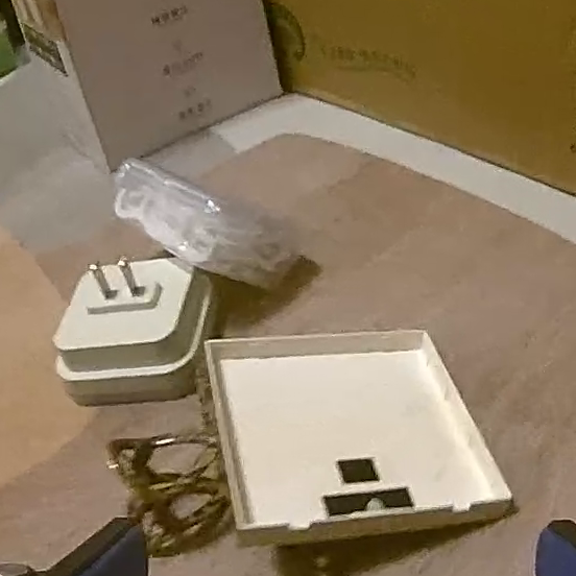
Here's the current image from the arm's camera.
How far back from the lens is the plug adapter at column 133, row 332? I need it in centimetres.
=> around 29.9 centimetres
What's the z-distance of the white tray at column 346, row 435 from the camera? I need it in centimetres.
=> around 26.2 centimetres
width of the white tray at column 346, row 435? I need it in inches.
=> around 3.4 inches
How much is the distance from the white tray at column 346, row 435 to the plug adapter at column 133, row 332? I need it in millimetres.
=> around 98 millimetres
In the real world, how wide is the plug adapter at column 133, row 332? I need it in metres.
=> around 0.065 metres
